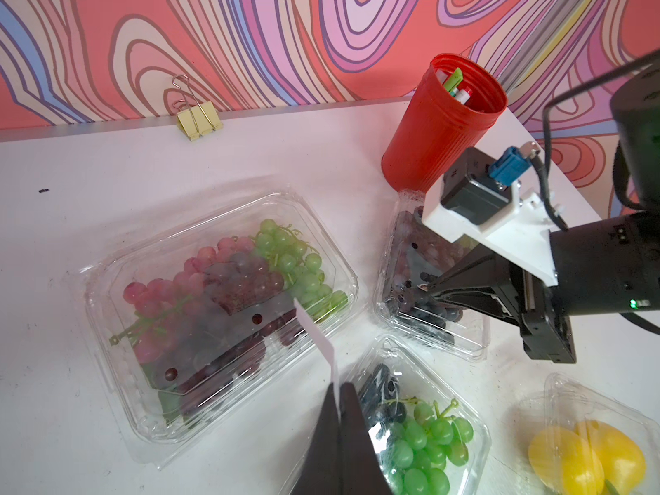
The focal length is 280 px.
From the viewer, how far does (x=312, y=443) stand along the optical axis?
0.07 meters

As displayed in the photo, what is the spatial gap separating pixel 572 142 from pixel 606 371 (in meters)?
0.47

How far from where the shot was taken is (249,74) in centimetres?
41.7

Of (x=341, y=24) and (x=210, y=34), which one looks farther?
(x=341, y=24)

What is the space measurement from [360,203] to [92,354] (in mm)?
338

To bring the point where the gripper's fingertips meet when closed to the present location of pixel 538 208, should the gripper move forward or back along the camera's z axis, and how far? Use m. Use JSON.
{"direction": "forward", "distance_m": 0.074}

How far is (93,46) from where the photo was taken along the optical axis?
31.5cm

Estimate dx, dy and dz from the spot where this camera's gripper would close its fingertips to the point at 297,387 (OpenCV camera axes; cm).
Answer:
(-3.6, 8.4, 18.9)

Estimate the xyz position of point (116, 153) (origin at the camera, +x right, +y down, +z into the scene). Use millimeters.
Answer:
(-265, -110, 352)

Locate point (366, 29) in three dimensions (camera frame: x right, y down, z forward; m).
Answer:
(0.059, -0.325, 0.433)

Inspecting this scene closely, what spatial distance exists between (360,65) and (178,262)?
1.402 ft

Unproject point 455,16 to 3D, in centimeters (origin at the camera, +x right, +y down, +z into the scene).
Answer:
(22.5, -38.5, 47.8)

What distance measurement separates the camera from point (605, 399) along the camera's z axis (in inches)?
11.86

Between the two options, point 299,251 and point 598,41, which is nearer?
point 299,251

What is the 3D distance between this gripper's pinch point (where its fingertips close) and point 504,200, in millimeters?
136

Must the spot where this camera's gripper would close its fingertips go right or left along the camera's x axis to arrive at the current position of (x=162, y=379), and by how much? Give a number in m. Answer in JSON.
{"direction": "left", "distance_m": 0.130}

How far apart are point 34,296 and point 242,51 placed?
356 millimetres

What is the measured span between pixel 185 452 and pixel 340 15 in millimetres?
528

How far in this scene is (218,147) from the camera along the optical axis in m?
0.39

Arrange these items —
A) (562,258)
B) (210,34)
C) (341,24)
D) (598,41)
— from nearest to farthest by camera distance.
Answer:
(562,258) < (210,34) < (341,24) < (598,41)

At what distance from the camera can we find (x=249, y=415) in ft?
0.87

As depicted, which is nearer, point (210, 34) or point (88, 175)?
point (88, 175)

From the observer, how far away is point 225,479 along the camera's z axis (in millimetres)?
243

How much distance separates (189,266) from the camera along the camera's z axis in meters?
0.27

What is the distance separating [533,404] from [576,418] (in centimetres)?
4.0

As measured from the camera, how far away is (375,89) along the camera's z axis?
0.54m

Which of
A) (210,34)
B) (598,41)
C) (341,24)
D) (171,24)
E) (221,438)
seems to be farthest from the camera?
(598,41)
